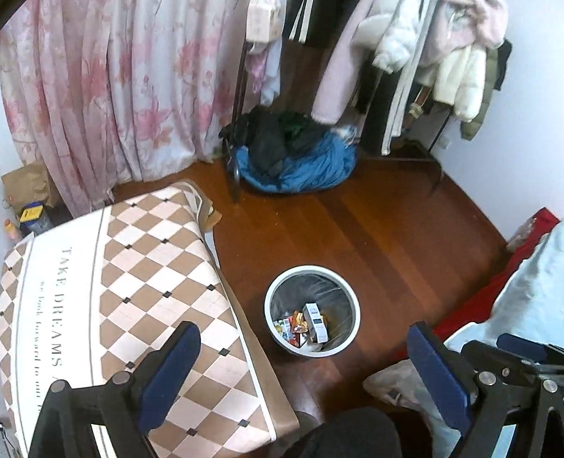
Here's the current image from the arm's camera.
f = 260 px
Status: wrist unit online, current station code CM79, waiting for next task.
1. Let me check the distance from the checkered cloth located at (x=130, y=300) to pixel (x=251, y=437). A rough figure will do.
approx 310 mm
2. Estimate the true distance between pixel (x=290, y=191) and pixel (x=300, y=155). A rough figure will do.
Estimated: 178 mm.
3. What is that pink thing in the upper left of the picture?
It is a pink floral curtain.
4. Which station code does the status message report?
The status message reports station code CM79.
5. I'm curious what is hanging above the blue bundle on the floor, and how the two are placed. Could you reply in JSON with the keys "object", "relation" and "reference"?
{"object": "clothes", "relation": "above", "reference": "blue bundle"}
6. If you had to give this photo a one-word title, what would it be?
Bedroom
